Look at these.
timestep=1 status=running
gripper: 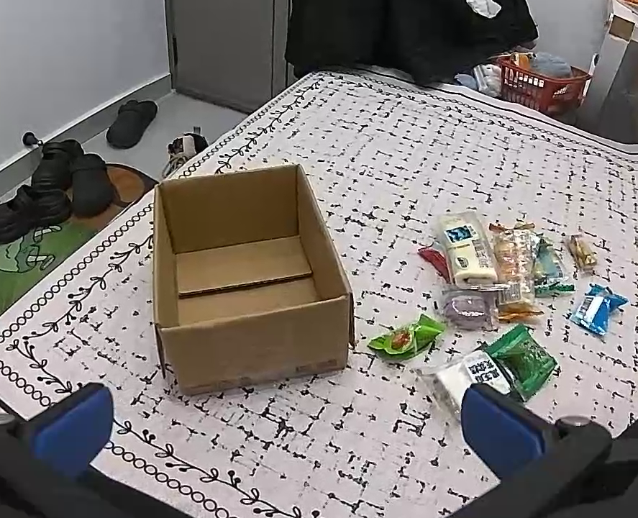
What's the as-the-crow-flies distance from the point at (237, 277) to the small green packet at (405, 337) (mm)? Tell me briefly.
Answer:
Best guess: 185 millimeters.
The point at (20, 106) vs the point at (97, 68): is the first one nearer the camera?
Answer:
Yes.
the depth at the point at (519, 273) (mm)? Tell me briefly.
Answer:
Maybe 505 millimeters.
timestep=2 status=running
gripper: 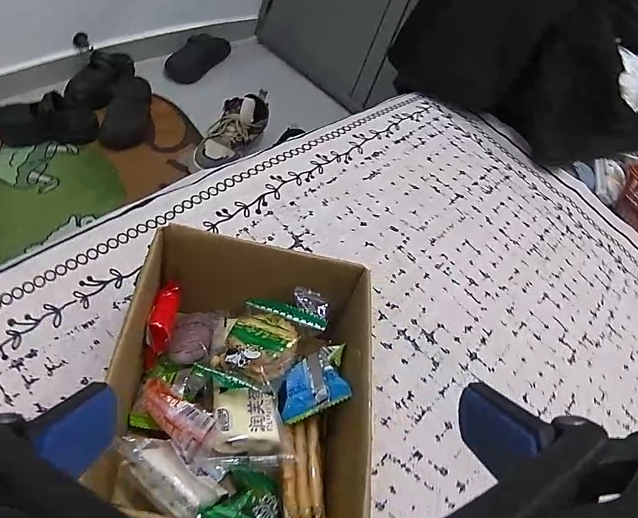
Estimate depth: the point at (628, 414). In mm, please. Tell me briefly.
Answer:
The depth is 462 millimeters.
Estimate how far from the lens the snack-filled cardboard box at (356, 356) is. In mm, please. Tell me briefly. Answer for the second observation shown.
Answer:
The snack-filled cardboard box at (356, 356) sits about 345 millimeters away.
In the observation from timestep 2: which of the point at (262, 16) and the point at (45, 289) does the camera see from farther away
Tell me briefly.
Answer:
Probably the point at (262, 16).
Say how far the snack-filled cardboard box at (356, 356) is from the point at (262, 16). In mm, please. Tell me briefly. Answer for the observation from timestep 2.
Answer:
Close to 1574 millimeters.
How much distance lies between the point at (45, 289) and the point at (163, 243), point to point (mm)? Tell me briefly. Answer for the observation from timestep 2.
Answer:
Roughly 114 millimeters in a straight line.
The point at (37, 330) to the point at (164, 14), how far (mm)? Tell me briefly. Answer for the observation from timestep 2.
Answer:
Roughly 1277 millimeters.
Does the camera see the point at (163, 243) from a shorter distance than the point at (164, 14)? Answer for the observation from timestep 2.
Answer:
Yes.
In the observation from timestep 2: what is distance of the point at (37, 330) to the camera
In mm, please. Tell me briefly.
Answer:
Estimated at 363 millimeters.
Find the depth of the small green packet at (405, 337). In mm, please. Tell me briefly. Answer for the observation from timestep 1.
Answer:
Close to 470 millimeters.
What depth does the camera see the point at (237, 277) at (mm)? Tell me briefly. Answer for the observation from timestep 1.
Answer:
Around 545 millimeters.
